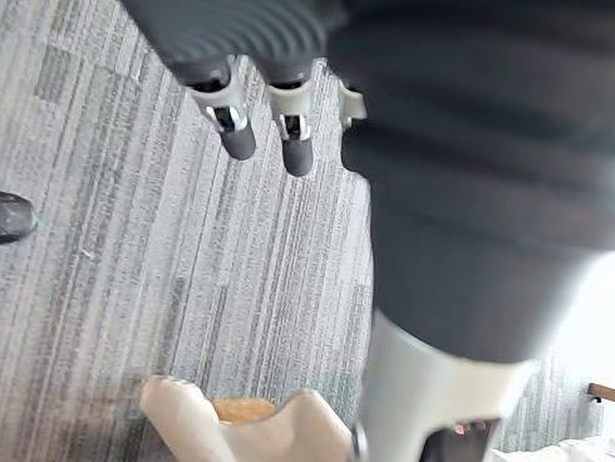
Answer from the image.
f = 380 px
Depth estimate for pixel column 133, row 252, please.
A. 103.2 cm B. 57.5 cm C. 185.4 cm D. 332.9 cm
B
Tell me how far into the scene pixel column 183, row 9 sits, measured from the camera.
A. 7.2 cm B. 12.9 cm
A
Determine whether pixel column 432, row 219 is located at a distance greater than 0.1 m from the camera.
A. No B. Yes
A
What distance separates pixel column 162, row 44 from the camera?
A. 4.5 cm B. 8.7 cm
B
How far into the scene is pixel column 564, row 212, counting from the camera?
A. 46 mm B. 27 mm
A
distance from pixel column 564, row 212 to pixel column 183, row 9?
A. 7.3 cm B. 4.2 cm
A
